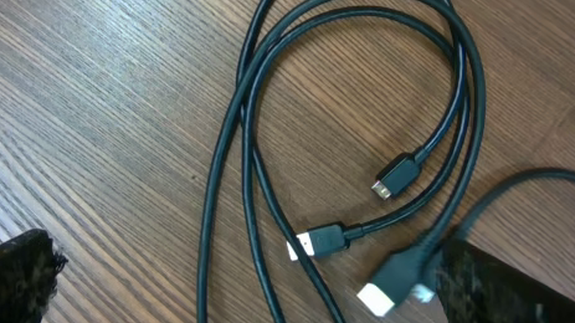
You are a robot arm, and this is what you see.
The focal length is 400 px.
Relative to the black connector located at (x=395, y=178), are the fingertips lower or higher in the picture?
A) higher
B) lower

B) lower

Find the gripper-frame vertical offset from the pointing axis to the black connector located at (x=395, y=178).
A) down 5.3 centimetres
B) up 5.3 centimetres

A) down 5.3 centimetres

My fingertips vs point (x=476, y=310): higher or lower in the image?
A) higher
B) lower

A) higher

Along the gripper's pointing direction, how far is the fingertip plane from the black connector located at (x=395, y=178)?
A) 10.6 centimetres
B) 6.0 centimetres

A) 10.6 centimetres

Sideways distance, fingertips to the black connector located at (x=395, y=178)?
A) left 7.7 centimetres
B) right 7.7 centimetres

B) right 7.7 centimetres

